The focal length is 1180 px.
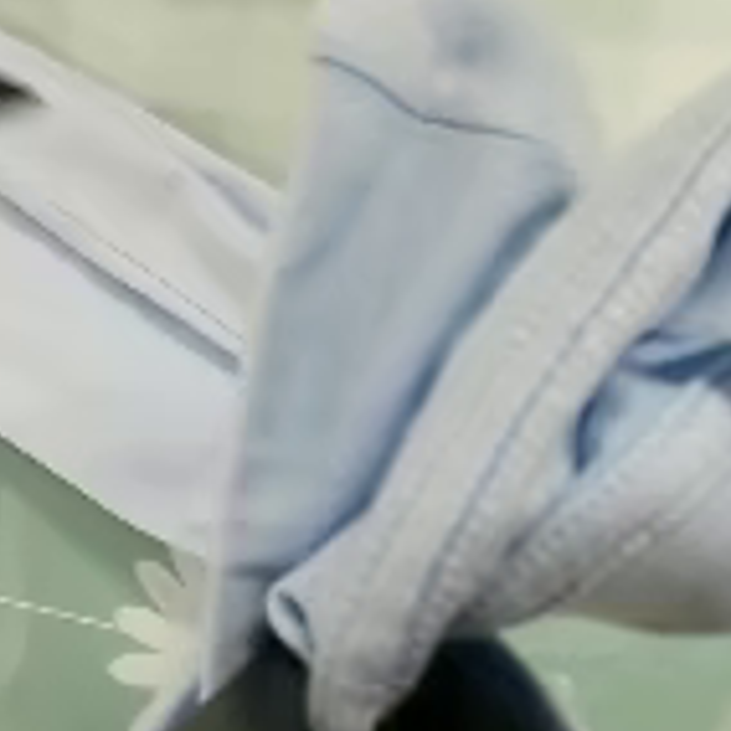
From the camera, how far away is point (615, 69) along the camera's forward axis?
1.462 ft

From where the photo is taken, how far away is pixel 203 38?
491 millimetres

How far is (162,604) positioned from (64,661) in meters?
0.05

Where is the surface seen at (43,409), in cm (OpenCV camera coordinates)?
(-12.9, 1.8, 47.1)

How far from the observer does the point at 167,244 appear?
0.45 m

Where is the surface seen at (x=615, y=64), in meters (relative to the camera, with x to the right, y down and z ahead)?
(0.092, -0.111, 0.446)

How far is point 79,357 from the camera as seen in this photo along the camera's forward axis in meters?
0.47

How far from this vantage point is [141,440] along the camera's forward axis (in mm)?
462

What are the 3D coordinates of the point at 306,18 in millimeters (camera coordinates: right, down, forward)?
(-24, -140, 481)

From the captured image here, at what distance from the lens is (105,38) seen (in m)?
0.50

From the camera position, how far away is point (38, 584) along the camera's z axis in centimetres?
49.0

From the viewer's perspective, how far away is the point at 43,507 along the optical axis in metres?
0.49

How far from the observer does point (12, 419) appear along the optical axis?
0.47 m

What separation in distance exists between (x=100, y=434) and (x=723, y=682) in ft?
0.83

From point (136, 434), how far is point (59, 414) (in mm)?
34

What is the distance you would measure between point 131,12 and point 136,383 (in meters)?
0.16

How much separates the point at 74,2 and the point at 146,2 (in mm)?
34
